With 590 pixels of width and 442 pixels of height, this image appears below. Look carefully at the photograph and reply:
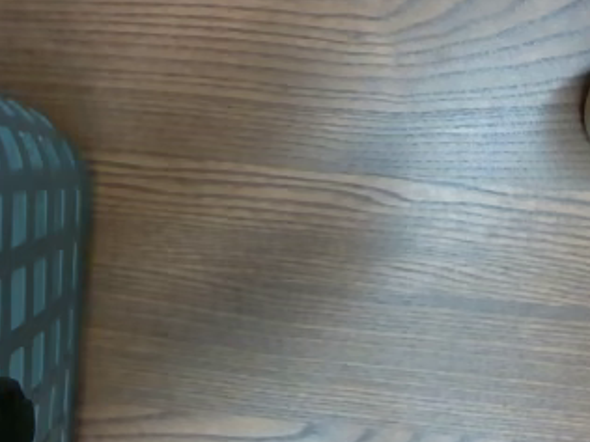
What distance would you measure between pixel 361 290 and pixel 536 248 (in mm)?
114

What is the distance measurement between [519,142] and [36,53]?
0.306 meters

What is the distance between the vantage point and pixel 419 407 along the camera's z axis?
1.276ft

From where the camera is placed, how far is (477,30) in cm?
36.1

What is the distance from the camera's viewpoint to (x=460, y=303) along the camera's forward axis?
0.379 meters

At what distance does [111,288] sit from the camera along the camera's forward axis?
39.9 cm

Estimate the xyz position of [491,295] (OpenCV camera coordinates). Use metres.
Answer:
(0.126, 0.047, 0.377)

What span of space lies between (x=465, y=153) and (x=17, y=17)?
0.953ft

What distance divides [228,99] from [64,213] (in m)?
0.117

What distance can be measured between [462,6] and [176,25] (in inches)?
6.94

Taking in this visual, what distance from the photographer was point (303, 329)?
390mm

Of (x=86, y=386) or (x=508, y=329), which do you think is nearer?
(x=508, y=329)

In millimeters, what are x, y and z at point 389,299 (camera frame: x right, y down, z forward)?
(61, 50, 383)

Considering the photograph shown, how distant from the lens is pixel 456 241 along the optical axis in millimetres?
376

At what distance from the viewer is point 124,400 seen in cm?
40.6

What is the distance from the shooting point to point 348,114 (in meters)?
0.373

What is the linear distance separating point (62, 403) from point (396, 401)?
0.200 metres

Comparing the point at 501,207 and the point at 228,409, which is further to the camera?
the point at 228,409

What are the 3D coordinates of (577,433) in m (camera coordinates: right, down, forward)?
(0.184, 0.138, 0.381)

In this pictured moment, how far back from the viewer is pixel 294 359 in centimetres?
39.3
